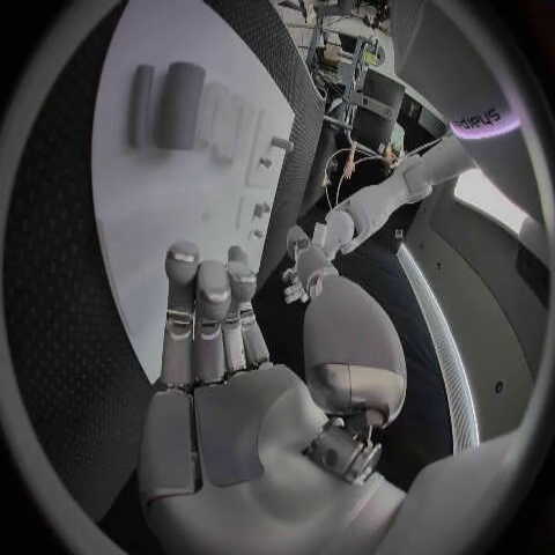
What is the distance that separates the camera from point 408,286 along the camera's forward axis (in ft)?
6.019

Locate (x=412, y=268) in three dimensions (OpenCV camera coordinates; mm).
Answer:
(2353, -117, 2031)

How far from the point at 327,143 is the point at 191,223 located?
1.459 m

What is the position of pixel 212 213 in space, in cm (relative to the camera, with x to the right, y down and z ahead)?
(-8.8, -7.4, 20.7)

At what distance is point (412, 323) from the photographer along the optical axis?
128.5cm

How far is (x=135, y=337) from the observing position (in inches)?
5.45

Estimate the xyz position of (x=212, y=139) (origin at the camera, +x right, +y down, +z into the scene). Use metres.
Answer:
(-0.072, -0.130, 0.148)

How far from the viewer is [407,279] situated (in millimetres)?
1991

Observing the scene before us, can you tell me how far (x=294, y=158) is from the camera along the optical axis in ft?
1.423

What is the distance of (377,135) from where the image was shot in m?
0.860

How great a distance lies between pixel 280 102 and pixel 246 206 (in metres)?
0.188

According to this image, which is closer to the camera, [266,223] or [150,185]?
[150,185]

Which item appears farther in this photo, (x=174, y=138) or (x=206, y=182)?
(x=206, y=182)

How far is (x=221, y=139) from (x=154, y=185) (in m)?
0.097

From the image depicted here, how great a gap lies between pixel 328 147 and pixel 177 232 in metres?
1.508

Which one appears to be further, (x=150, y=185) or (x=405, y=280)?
(x=405, y=280)

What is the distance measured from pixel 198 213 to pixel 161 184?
0.213 ft

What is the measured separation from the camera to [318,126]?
532 millimetres

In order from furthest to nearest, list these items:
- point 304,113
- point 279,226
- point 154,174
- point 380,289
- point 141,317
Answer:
1. point 380,289
2. point 279,226
3. point 304,113
4. point 141,317
5. point 154,174

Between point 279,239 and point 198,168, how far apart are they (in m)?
0.496

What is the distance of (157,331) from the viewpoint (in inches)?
6.86

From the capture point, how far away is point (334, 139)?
120.6 cm

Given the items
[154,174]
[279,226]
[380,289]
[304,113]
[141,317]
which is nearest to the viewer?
[154,174]
